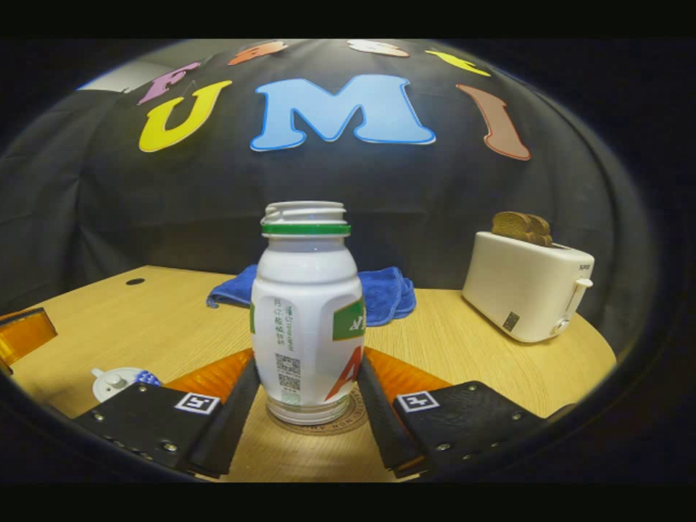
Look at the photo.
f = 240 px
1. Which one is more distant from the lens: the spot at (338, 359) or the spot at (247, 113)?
I think the spot at (247, 113).
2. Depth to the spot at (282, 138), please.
40.7 cm, roughly.
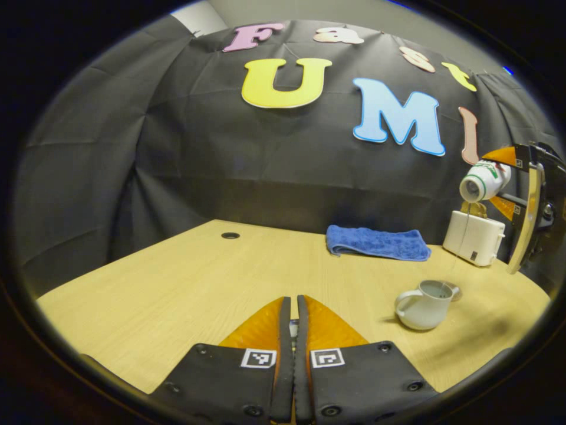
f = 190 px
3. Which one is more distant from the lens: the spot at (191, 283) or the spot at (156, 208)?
I think the spot at (156, 208).
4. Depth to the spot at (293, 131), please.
60.6 cm, roughly.
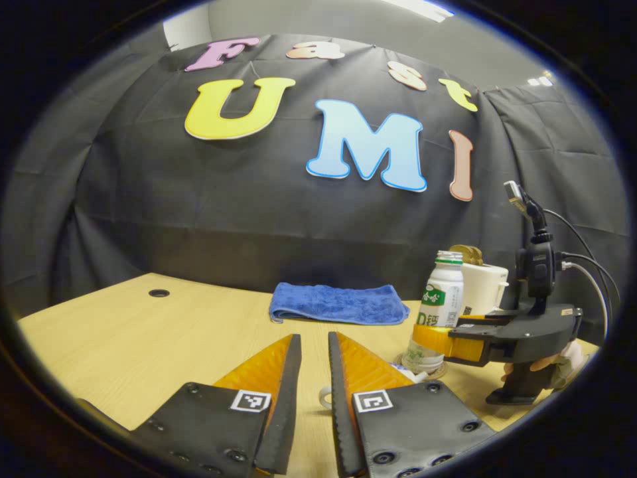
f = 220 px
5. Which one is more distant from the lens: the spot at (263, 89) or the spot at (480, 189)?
I think the spot at (480, 189).
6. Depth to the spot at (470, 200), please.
64.8 cm, roughly.
